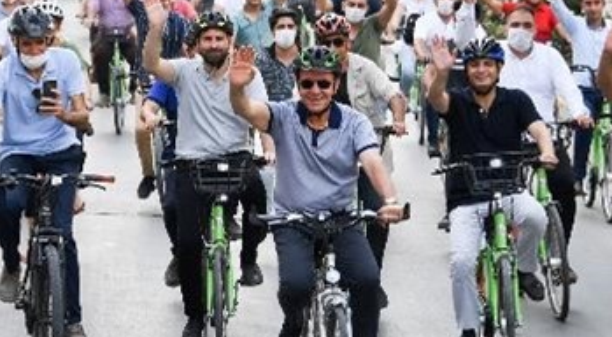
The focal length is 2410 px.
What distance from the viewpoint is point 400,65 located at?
24.0 metres

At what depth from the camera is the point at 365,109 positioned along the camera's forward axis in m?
13.9

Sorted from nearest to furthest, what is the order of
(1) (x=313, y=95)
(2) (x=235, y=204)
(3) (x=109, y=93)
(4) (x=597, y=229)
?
(1) (x=313, y=95) < (2) (x=235, y=204) < (4) (x=597, y=229) < (3) (x=109, y=93)

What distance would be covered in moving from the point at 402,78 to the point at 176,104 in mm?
9893

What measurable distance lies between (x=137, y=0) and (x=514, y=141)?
8573 mm

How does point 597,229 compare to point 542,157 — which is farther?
point 597,229

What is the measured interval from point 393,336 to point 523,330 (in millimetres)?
716

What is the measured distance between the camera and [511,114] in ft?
39.3

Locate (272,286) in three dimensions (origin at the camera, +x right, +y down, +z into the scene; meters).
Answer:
(-0.20, 0.73, 14.77)

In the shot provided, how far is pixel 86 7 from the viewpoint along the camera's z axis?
24623mm

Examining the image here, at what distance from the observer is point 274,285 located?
14.8m

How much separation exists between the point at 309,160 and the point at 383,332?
2.92 meters

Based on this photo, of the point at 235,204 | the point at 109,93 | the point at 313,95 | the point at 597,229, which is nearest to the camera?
the point at 313,95

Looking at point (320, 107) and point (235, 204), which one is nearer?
point (320, 107)

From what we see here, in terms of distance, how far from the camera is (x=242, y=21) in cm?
1759

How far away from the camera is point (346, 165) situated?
34.3 feet

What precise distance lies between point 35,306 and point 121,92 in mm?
12870

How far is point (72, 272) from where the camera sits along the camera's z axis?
11.7 metres

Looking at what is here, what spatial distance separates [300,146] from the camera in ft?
34.4

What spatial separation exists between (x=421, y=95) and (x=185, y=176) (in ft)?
33.7

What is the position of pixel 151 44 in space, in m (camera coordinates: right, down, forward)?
(-0.78, -0.62, 12.10)

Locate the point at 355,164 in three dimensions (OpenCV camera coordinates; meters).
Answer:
(0.21, -0.02, 10.48)

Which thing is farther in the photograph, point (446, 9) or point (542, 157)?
point (446, 9)
